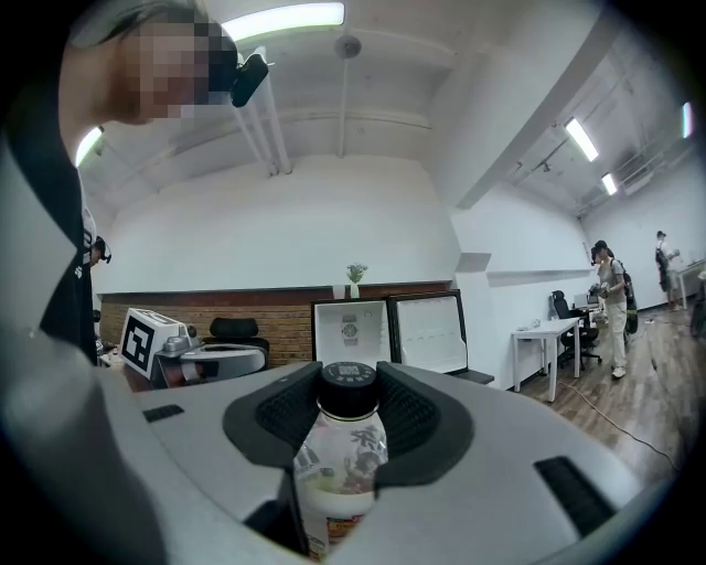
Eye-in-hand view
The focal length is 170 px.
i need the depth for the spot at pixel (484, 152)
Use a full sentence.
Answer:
In this image, the depth of the spot at pixel (484, 152) is roughly 94 cm.
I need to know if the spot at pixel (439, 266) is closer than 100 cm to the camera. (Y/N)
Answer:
N
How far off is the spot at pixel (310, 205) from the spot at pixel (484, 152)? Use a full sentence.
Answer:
Measured point to point, the spot at pixel (484, 152) and the spot at pixel (310, 205) are 166 cm apart.
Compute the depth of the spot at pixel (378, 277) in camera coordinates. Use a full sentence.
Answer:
From the viewpoint of this photo, the spot at pixel (378, 277) is 145 cm away.
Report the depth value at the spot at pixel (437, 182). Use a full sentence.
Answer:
By my estimate, the spot at pixel (437, 182) is 168 cm from the camera.
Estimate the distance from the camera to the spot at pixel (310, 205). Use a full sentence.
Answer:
The distance from the camera to the spot at pixel (310, 205) is 158 cm.
